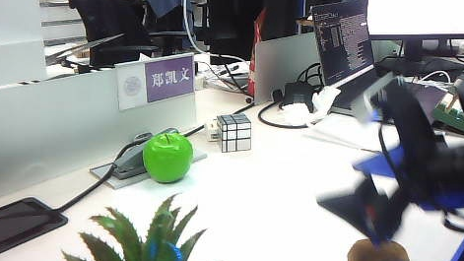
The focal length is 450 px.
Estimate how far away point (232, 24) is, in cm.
126.7
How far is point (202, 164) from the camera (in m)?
0.806
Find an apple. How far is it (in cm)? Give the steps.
Pixel: (168, 151)
Opposite edges: (143, 158), (192, 158)
Apparent span = 192 - 143 = 49 px
Actual span ~ 7.7 cm
Distance from the camera = focal length * actual span / apparent span = 450 * 7.7 / 49 = 70.7 cm
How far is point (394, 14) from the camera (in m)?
1.448
